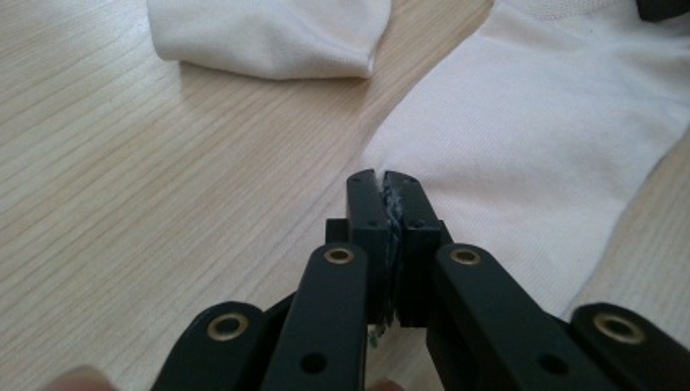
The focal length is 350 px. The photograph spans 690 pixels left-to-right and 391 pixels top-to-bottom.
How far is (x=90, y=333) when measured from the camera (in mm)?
101

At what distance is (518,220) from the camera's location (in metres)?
0.103

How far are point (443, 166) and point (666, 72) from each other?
0.376ft

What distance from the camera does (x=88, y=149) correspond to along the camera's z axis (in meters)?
0.127

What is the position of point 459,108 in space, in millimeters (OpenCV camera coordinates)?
(39, -30, 119)

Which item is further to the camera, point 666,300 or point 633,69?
point 633,69

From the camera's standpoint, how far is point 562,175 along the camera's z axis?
10.7cm

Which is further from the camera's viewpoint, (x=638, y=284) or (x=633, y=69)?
(x=633, y=69)

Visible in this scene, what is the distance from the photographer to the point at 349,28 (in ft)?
0.474

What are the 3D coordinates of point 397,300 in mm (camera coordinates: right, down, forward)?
(12, 24, 81)

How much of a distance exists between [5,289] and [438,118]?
0.468 feet

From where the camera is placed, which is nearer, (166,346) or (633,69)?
(166,346)

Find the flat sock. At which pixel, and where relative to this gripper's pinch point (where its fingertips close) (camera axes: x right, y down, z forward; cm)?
(521,153), offset (4.3, -2.0, -0.8)

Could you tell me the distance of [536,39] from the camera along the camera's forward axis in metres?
0.148

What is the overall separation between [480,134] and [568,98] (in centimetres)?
4.6

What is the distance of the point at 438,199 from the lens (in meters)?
0.105

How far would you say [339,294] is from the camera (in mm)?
62

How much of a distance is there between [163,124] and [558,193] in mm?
138
